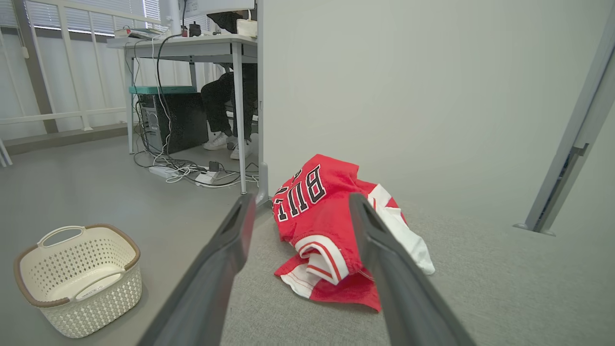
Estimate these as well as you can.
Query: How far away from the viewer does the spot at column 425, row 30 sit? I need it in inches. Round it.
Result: I'd say 25 inches.
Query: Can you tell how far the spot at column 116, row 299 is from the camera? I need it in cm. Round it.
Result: Estimated at 55 centimetres.
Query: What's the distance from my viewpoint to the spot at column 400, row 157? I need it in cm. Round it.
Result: 78 centimetres, roughly.
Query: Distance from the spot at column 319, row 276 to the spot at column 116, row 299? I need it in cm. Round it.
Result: About 60 centimetres.
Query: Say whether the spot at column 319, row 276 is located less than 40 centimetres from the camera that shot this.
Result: yes
